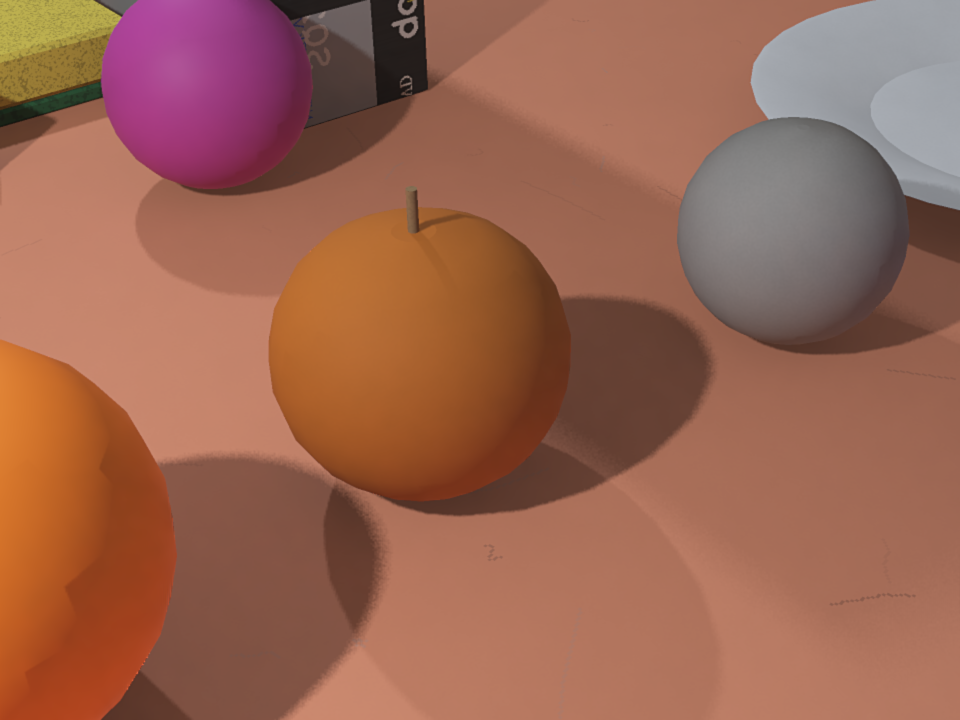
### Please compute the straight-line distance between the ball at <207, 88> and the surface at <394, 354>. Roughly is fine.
166 millimeters or so.

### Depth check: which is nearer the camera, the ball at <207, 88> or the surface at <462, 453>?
That's the surface at <462, 453>.

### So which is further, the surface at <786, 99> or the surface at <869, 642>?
The surface at <786, 99> is the farther one.

